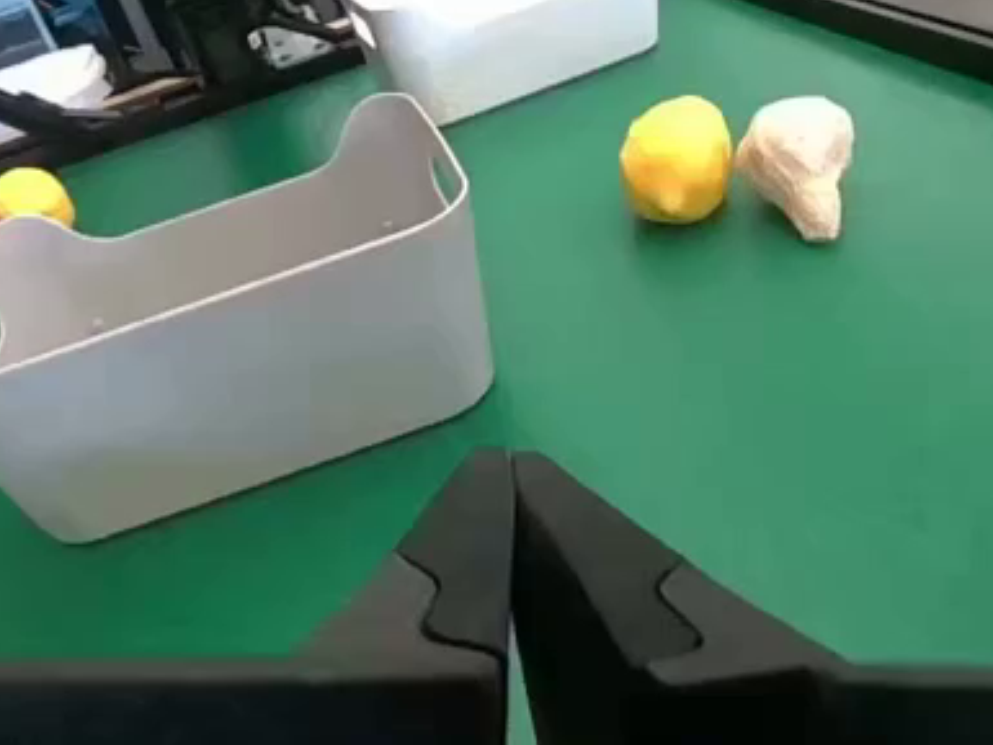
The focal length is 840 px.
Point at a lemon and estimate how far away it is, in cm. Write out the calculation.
Location: (677, 148)
Edges: (620, 159), (731, 159)
Apparent size = 731 - 620 = 111 px
True size ~ 4.6 cm
Depth = focal length * true size / apparent size = 840 * 4.6 / 111 = 34.8 cm
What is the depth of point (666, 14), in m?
0.610
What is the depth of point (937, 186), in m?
0.348
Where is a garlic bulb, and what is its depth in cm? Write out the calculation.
Location: (798, 143)
Edges: (785, 213), (803, 99)
Apparent size = sqrt((803 - 785)**2 + (213 - 99)**2) = 115 px
True size ~ 4.8 cm
Depth = focal length * true size / apparent size = 840 * 4.8 / 115 = 35.1 cm
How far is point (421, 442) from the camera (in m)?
0.300
